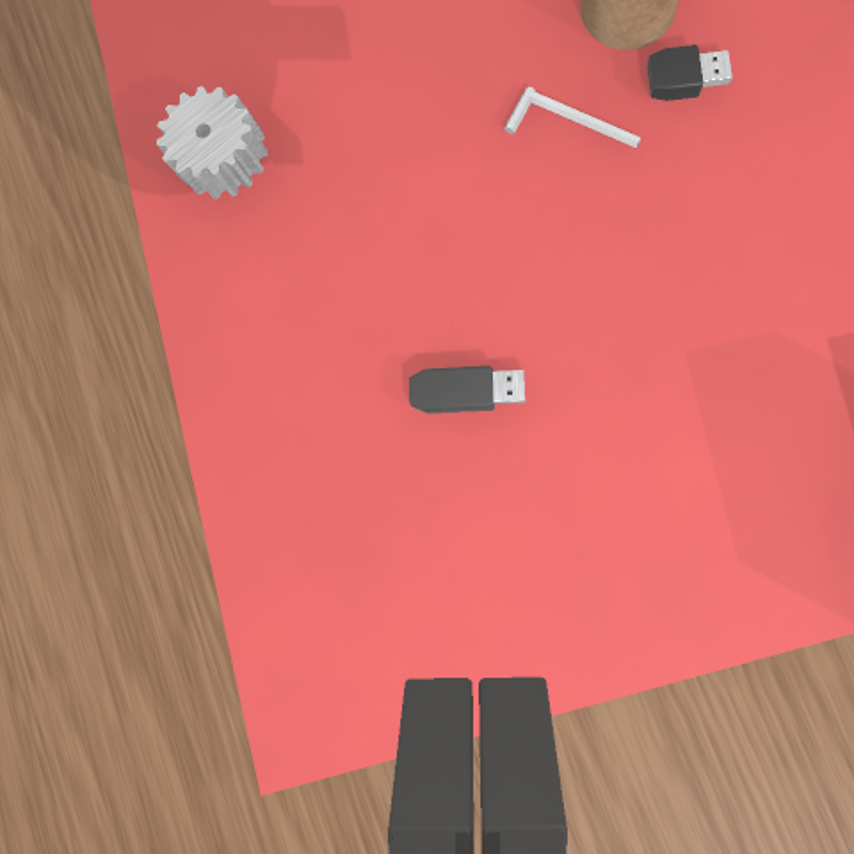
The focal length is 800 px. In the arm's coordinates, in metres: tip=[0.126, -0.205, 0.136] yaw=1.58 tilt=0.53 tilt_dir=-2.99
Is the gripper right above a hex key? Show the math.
Hex key: pixel (566, 112)
Spot straight below the gripper: (514, 615)
Error right in the image ~ 0.026 m
Error up in the image ~ 0.198 m
Image right, in the arm's axes = (cos(yaw), sin(yaw)) = (cos(1.58), sin(1.58)) = (-0.009, 1.000)
Image up, in the arm's axes = (-sin(yaw), cos(yaw)) = (-1.000, -0.009)
Move = error right * image right + error up * image up = 0.026 * (-0.009, 1.000) + 0.198 * (-1.000, -0.009) = (-0.198, 0.024) m
New position = tip + move = (0.126, -0.205) + (-0.198, 0.024) = (-0.072, -0.181) m
Length of the move = sqrt((-0.198)**2 + 0.024**2) = 0.199 m
Lined up (within 0.02 m)? 0.199 >= 0.02, so no
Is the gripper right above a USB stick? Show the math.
USB stick: pixel (465, 388)
Spot straight below the gripper: (514, 615)
Error right in the image ~ -0.016 m
Error up in the image ~ 0.085 m
Image right, in the arm's axes = (cos(yaw), sin(yaw)) = (cos(1.58), sin(1.58)) = (-0.009, 1.000)
Image up, in the arm's axes = (-sin(yaw), cos(yaw)) = (-1.000, -0.009)
Move = error right * image right + error up * image up = -0.016 * (-0.009, 1.000) + 0.085 * (-1.000, -0.009) = (-0.085, -0.017) m
New position = tip + move = (0.126, -0.205) + (-0.085, -0.017) = (0.041, -0.222) m
Length of the move = sqrt((-0.085)**2 + (-0.017)**2) = 0.087 m
Lined up (within 0.02 m)? 0.087 >= 0.02, so no
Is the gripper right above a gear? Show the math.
Gear: pixel (212, 143)
Spot straight below the gripper: (514, 615)
Error right in the image ~ -0.114 m
Error up in the image ~ 0.185 m
Image right, in the arm's axes = (cos(yaw), sin(yaw)) = (cos(1.58), sin(1.58)) = (-0.009, 1.000)
Image up, in the arm's axes = (-sin(yaw), cos(yaw)) = (-1.000, -0.009)
Move = error right * image right + error up * image up = -0.114 * (-0.009, 1.000) + 0.185 * (-1.000, -0.009) = (-0.184, -0.116) m
New position = tip + move = (0.126, -0.205) + (-0.184, -0.116) = (-0.058, -0.321) m
Length of the move = sqrt((-0.184)**2 + (-0.116)**2) = 0.218 m
Lined up (within 0.02 m)? 0.218 >= 0.02, so no
